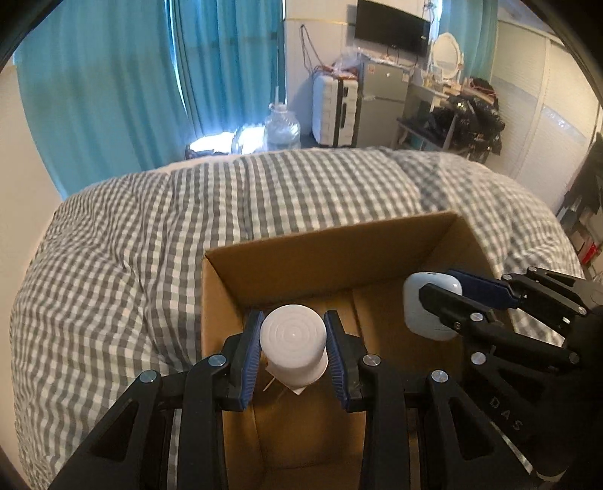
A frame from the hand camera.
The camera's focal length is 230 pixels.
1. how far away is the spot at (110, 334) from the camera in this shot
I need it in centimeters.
17.9 cm
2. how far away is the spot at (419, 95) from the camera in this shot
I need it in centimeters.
144.5 cm
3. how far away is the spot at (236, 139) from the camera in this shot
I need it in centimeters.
157.4 cm
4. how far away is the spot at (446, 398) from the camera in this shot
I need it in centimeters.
5.3 cm
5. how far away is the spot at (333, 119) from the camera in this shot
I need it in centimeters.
151.7 cm
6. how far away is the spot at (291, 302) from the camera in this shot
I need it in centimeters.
24.4 cm
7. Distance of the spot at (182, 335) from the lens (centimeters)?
21.2 cm
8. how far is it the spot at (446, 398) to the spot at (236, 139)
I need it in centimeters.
185.5 cm
